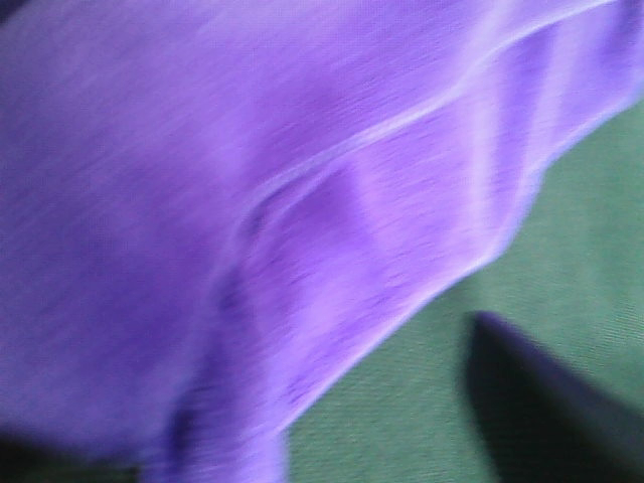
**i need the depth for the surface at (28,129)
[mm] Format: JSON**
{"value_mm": 90}

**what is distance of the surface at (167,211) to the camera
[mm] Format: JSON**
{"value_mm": 105}

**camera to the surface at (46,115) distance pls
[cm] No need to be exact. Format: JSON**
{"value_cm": 9}

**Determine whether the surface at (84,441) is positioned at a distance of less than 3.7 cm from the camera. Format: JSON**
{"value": false}

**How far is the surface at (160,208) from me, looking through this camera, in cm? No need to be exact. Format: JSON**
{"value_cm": 10}

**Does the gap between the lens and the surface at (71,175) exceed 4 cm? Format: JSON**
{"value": true}

